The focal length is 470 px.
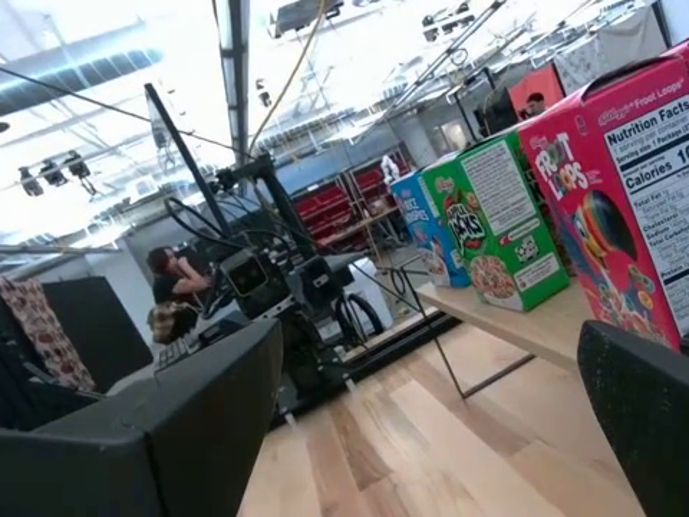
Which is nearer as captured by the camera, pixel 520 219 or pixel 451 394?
pixel 520 219

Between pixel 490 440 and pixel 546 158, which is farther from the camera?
pixel 490 440

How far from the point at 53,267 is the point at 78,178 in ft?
3.08

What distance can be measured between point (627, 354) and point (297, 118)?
4.20 metres

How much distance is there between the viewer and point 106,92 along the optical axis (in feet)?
12.03

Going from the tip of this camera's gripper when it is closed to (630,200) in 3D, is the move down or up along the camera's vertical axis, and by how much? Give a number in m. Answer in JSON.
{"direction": "up", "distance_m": 0.042}

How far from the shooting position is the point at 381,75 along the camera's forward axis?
4005 mm

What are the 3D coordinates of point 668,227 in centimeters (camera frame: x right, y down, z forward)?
(12.7, -1.2, 17.0)

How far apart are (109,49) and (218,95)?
2.793 feet

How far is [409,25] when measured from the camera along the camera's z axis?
3.90m

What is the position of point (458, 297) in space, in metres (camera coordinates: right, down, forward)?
(0.108, 0.037, 0.429)

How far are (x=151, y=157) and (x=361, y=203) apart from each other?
188.8 cm

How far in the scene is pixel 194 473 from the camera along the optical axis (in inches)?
2.78

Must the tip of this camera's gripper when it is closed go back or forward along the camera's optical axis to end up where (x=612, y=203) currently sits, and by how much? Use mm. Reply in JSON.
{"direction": "forward", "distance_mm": 66}

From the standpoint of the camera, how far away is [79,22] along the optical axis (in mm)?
3126

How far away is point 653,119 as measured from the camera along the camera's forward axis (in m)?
0.17

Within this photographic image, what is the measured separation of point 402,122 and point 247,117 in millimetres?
1396

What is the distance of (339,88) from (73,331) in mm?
2879

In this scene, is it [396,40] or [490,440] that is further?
[396,40]

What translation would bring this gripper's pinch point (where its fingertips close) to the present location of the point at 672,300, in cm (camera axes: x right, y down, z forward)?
(11.0, -0.2, 6.5)

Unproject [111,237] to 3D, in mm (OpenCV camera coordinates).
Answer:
(-2121, -189, 4470)

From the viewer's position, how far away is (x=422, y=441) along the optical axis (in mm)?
512

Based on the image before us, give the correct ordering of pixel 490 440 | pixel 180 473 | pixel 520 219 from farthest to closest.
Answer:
pixel 490 440 > pixel 520 219 > pixel 180 473

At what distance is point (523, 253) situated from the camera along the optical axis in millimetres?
313

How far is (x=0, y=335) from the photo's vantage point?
27.79 inches

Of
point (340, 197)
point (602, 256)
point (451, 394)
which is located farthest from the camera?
point (340, 197)

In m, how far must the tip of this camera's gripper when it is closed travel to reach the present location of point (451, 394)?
0.51
